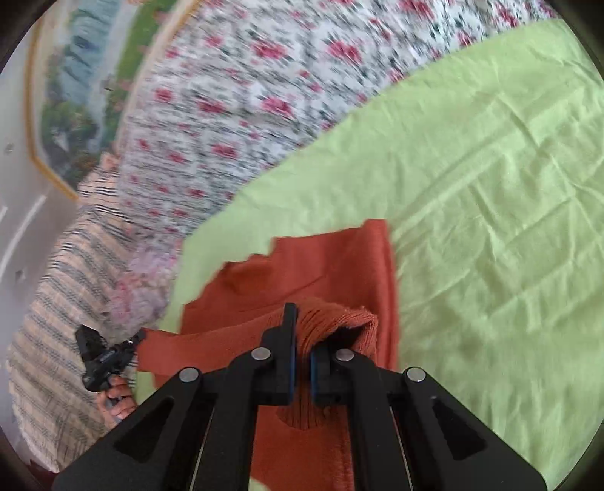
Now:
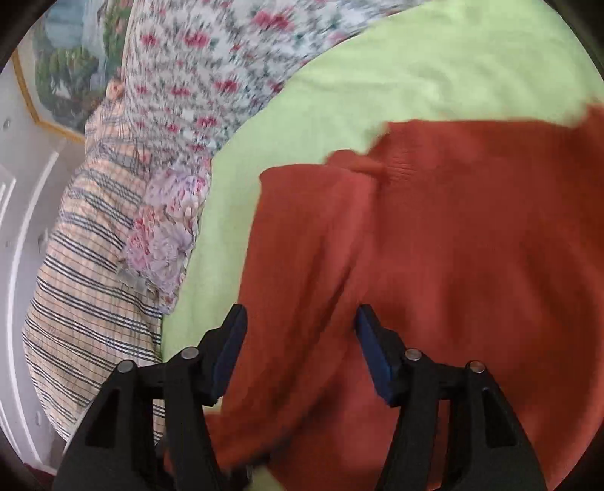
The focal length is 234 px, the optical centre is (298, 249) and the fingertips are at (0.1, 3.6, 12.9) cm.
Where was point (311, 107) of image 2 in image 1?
[246, 218]
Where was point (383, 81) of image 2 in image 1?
[284, 205]
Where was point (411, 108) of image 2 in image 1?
[291, 227]
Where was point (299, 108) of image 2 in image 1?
[241, 217]
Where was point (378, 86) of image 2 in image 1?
[280, 209]
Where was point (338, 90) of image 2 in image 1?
[261, 208]
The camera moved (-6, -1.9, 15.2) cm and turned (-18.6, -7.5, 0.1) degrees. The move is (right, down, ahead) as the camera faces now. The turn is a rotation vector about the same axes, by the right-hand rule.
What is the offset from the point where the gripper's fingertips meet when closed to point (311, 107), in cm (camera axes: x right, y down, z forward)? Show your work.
In image 1: (246, 218)
Lens distortion: too large to triangulate
Depth ≈ 25.1 cm
Right of the camera ≈ 1.6 cm
Down from the camera ≈ -17.7 cm
Offset = (right, down, depth) - fingertips = (1.6, -17.7, 25.1) - (0.1, 3.6, 12.9) = (1.5, -21.3, 12.2) cm
Between the fingers? no
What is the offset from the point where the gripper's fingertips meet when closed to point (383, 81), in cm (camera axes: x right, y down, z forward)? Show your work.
In image 1: (284, 205)
Lens distortion: too large to triangulate
Depth ≈ 17.1 cm
Right of the camera ≈ 8.3 cm
Down from the camera ≈ -16.4 cm
Offset = (right, down, depth) - fingertips = (8.3, -16.4, 17.1) - (0.1, 3.6, 12.9) = (8.2, -20.0, 4.2) cm
Between the fingers? no
